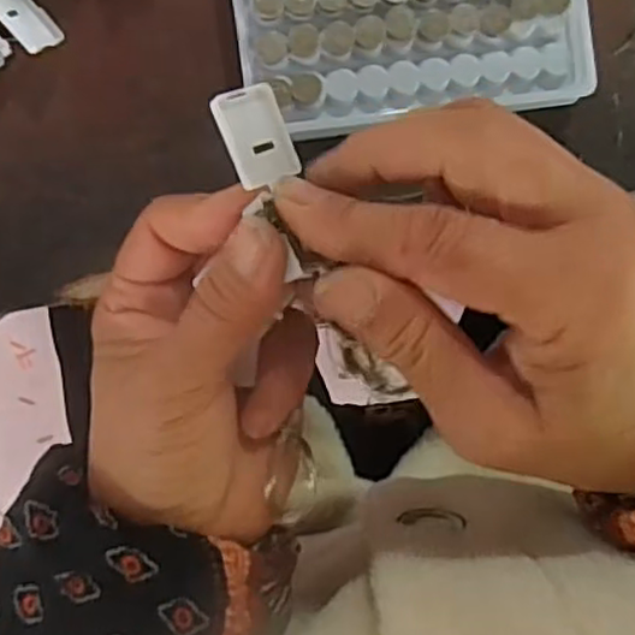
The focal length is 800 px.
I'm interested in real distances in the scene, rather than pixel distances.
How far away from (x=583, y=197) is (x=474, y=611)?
0.114m

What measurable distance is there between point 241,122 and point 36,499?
0.130 metres

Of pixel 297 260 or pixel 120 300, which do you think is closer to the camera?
pixel 297 260

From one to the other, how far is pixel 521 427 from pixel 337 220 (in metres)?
0.071

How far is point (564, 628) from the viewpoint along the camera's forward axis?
0.211 m

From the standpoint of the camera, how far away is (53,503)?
0.245 metres

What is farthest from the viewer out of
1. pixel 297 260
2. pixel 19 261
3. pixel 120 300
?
pixel 19 261

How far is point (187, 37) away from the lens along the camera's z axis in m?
0.304

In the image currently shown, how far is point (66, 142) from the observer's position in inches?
11.91

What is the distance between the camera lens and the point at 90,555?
237 millimetres

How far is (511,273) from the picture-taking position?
19.0 centimetres

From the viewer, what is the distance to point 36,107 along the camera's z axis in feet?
0.985

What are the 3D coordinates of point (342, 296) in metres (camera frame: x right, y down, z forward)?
(0.006, -0.006, 0.205)

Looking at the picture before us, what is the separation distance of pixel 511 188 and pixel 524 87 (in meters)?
0.119

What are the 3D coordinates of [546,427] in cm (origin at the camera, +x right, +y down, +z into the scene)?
(5.8, 2.7, 20.7)

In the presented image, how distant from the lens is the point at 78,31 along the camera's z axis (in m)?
0.298

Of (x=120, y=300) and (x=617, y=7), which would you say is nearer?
(x=120, y=300)

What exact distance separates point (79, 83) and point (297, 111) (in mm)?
86

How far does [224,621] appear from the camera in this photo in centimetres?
24.4

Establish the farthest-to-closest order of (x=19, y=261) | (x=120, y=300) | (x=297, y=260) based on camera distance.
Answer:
1. (x=19, y=261)
2. (x=120, y=300)
3. (x=297, y=260)

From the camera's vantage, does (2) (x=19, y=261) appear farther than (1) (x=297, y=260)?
Yes

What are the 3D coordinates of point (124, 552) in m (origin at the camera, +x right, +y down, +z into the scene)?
(-0.056, 0.067, 0.233)

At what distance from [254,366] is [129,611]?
81 millimetres
